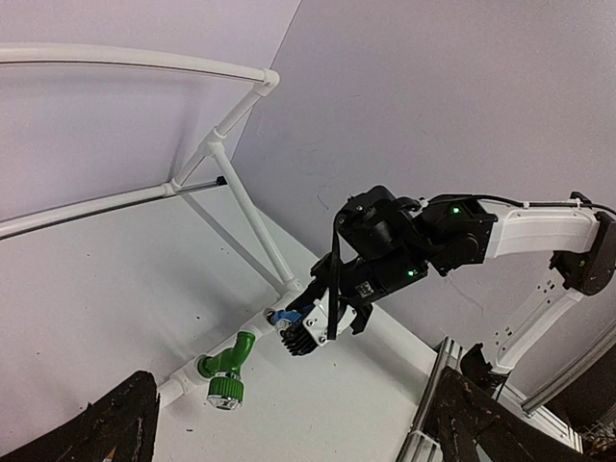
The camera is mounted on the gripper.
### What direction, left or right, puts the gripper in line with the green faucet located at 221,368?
left

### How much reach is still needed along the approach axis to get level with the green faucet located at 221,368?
roughly 0.170 m

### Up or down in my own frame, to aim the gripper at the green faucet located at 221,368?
down

